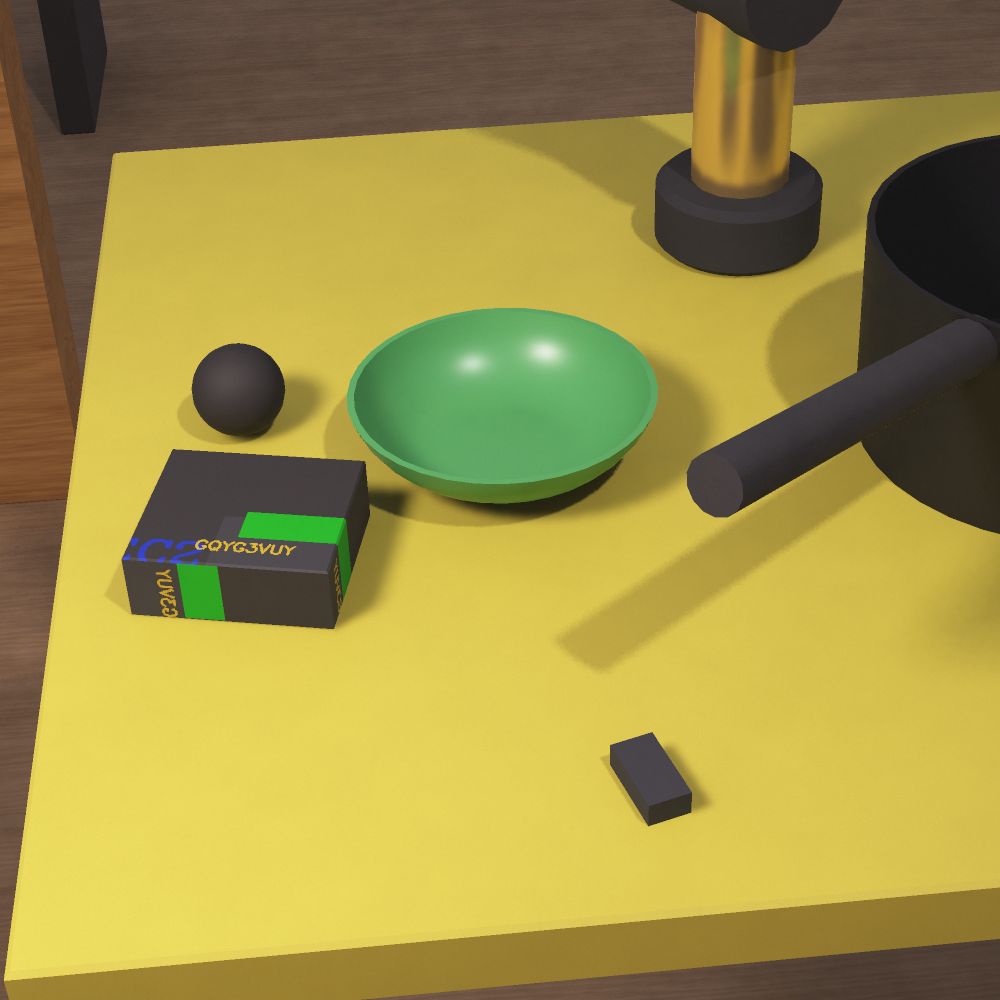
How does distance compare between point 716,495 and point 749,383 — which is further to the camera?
point 749,383

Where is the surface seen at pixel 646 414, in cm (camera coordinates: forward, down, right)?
(79.8, -3.5, 6.0)

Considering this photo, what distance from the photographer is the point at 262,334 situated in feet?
3.001

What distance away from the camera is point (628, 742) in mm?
681

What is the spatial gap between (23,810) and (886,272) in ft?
4.591

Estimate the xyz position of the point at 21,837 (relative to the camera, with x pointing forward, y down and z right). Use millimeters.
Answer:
(1925, 331, -470)

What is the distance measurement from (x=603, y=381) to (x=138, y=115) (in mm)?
2474

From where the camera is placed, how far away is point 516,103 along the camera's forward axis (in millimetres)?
3165

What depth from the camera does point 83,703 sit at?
719 millimetres

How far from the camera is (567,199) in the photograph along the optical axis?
1.008m

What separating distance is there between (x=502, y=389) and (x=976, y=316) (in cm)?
22.0

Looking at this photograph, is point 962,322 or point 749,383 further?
point 749,383

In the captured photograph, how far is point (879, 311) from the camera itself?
782 millimetres

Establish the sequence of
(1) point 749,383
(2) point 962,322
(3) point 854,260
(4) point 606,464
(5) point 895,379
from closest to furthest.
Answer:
(5) point 895,379 → (2) point 962,322 → (4) point 606,464 → (1) point 749,383 → (3) point 854,260

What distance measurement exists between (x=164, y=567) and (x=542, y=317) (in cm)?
21.7

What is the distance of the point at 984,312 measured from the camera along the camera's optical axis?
2.944 feet

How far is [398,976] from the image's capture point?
2.094 ft
